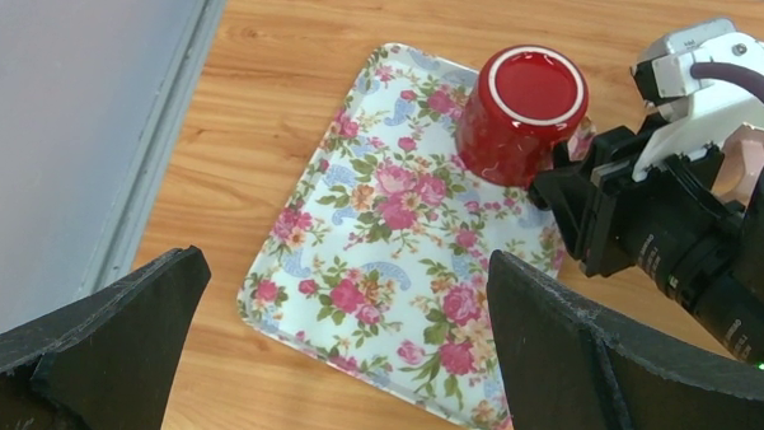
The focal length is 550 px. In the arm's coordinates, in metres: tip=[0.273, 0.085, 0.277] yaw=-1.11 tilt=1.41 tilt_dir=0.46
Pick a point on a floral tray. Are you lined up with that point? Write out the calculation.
Floral tray: pixel (362, 291)
Where the gripper would land if lowered straight down: (337, 413)
Offset right in the image ≈ 0.017 m
Offset up in the image ≈ 0.086 m
Image right, in the arm's axes = (cos(yaw), sin(yaw)) = (cos(-1.11), sin(-1.11)) = (0.445, -0.896)
Image up, in the arm's axes = (-sin(yaw), cos(yaw)) = (0.896, 0.445)
Move = offset right × image right + offset up × image up = 0.017 × (0.445, -0.896) + 0.086 × (0.896, 0.445) = (0.085, 0.023) m
New position = tip + move = (0.273, 0.085) + (0.085, 0.023) = (0.358, 0.108) m
Distance to move = √(0.085² + 0.023²) = 0.088 m
Lined up (within 0.02 m)? 0.088 ≥ 0.02, so no
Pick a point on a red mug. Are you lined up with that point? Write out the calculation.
Red mug: pixel (526, 107)
Where the gripper would land if lowered straight down: (337, 413)
Offset right in the image ≈ 0.137 m
Offset up in the image ≈ 0.199 m
Image right, in the arm's axes = (cos(yaw), sin(yaw)) = (cos(-1.11), sin(-1.11)) = (0.445, -0.896)
Image up, in the arm's axes = (-sin(yaw), cos(yaw)) = (0.896, 0.445)
Move = offset right × image right + offset up × image up = 0.137 × (0.445, -0.896) + 0.199 × (0.896, 0.445) = (0.239, -0.034) m
New position = tip + move = (0.273, 0.085) + (0.239, -0.034) = (0.512, 0.051) m
Distance to move = √(0.239² + (-0.034)²) = 0.241 m
Lined up (within 0.02 m)? 0.241 ≥ 0.02, so no
